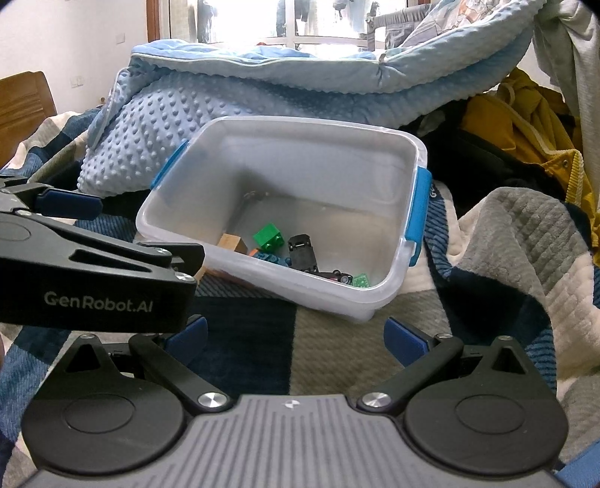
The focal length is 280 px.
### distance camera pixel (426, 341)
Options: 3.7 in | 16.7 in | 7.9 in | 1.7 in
3.7 in

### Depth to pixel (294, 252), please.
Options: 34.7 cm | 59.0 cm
34.7 cm

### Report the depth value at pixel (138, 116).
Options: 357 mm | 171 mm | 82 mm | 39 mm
357 mm

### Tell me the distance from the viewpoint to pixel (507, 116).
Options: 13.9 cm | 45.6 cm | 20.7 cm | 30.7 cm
30.7 cm

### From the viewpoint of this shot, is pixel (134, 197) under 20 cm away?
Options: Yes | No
No

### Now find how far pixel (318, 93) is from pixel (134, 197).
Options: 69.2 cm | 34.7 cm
34.7 cm

